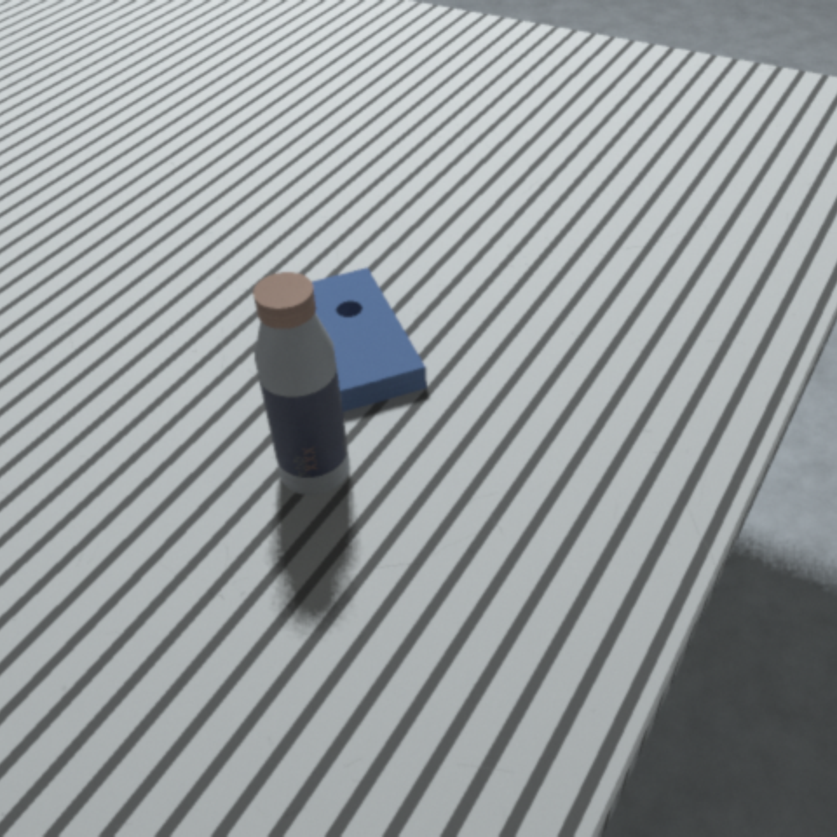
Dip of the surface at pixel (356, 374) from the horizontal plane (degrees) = 0
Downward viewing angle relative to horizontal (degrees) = 45
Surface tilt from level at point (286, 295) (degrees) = 0
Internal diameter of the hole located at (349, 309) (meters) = 0.02
